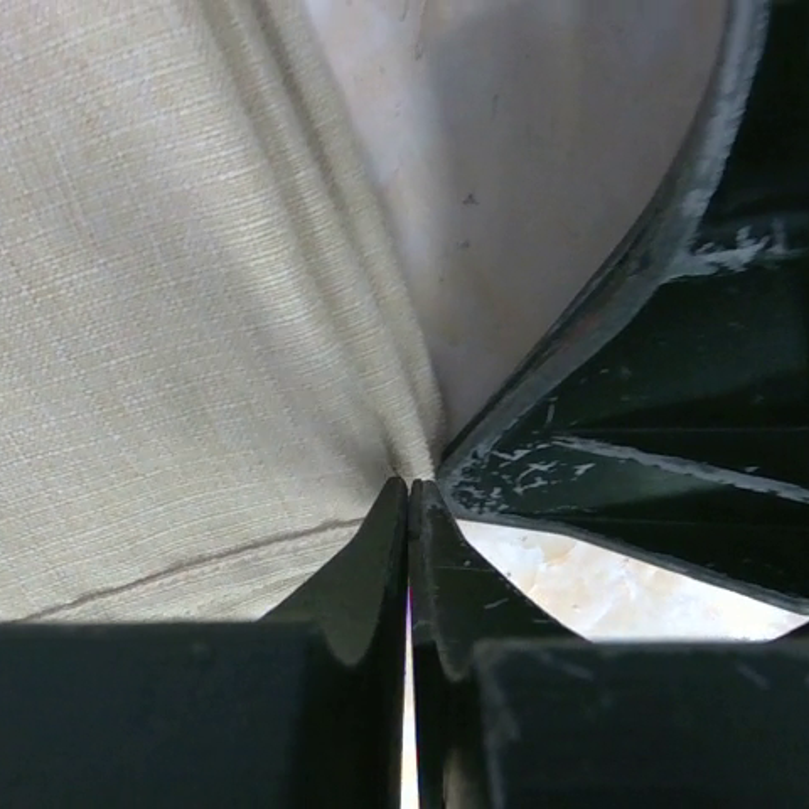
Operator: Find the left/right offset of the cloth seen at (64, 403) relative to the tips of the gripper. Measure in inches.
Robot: Maybe 3 in to the left.
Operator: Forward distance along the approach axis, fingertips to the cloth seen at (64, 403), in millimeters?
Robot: That'd be 15 mm.
